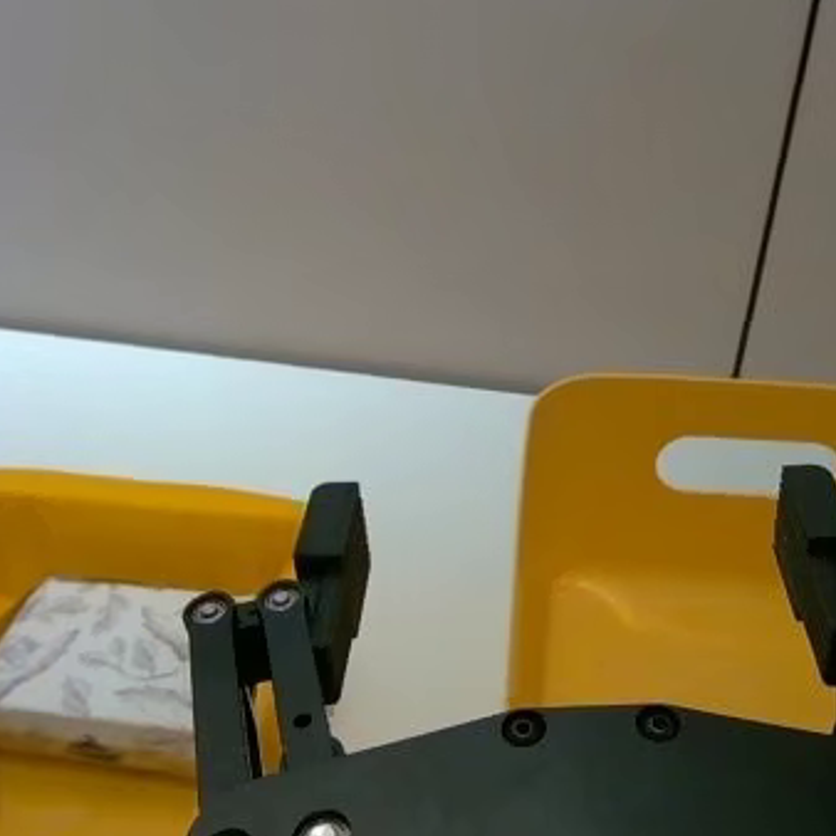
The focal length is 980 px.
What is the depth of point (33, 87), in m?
0.492
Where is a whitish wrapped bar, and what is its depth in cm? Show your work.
Location: (75, 661)
Edge pixels: (72, 754), (89, 582)
Apparent size = √((89 − 72)² + (754 − 582)²) = 173 px
Actual size ≈ 6.2 cm
Distance from the camera = focal length × actual size / apparent size = 980 × 6.2 / 173 = 35.1 cm
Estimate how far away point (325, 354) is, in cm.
57.6
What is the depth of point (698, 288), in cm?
52.0
